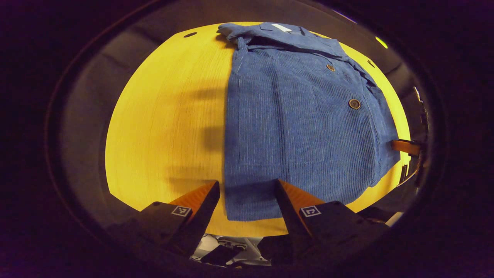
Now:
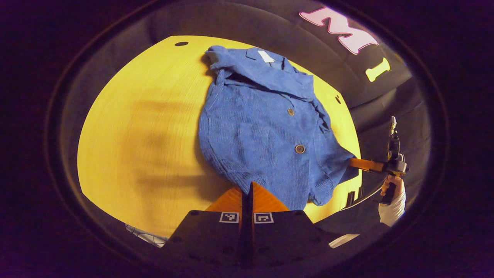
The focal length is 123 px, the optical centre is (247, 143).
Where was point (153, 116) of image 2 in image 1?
[177, 93]
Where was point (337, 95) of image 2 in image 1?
[367, 59]
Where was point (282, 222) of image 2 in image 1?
on the gripper
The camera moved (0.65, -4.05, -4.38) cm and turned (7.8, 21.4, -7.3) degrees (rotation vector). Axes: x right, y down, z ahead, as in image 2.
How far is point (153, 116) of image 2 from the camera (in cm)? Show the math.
Match in image 1: (177, 93)
Lens distortion: too large to triangulate
Depth by eye ≈ 18.3 cm
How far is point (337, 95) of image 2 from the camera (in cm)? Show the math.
Match in image 1: (367, 59)
Lens distortion: too large to triangulate
Depth by eye ≈ 55.6 cm
